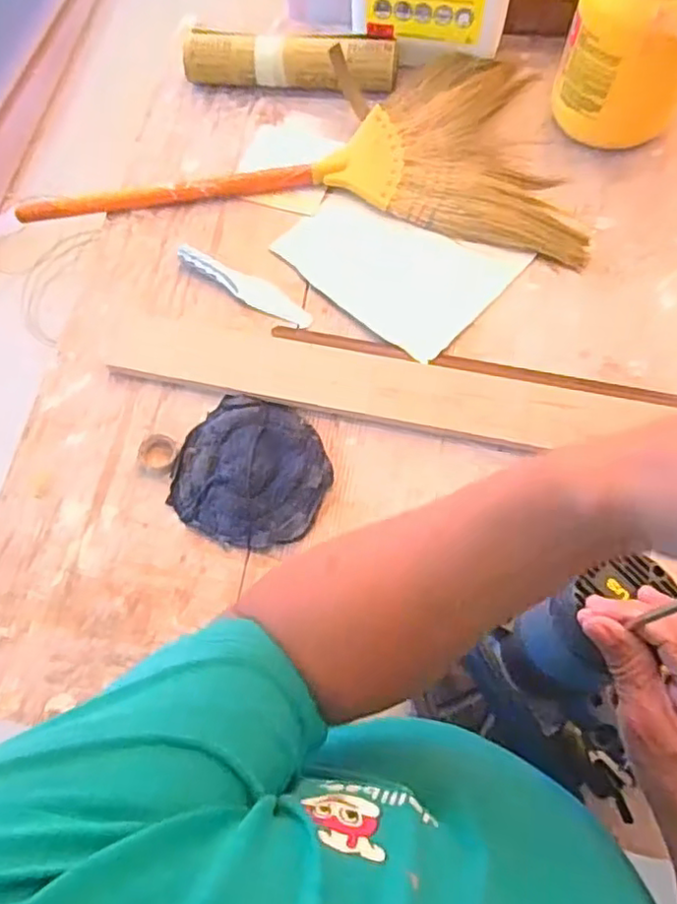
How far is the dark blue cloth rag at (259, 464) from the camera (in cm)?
69.6
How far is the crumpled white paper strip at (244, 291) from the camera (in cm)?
80.2
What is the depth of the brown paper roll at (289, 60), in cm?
90.4
